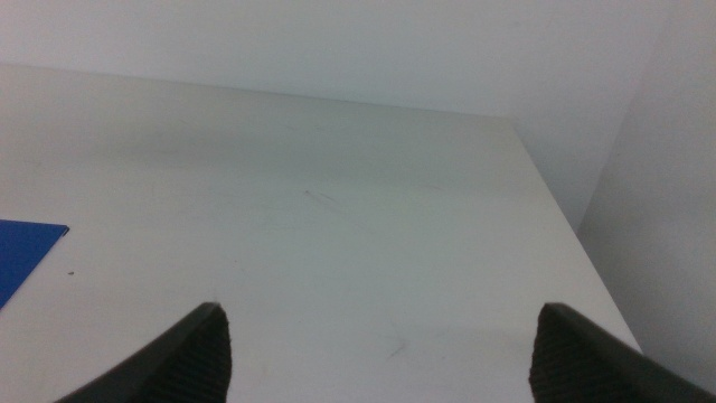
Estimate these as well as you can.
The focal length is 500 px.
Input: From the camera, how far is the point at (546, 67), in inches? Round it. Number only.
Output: 24
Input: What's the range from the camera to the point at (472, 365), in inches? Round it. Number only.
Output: 12
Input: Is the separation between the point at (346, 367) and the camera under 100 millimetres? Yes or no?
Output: No.
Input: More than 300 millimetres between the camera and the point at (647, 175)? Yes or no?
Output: Yes.
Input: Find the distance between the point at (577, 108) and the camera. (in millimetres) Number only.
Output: 644
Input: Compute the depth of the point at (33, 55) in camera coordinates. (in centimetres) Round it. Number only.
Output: 62
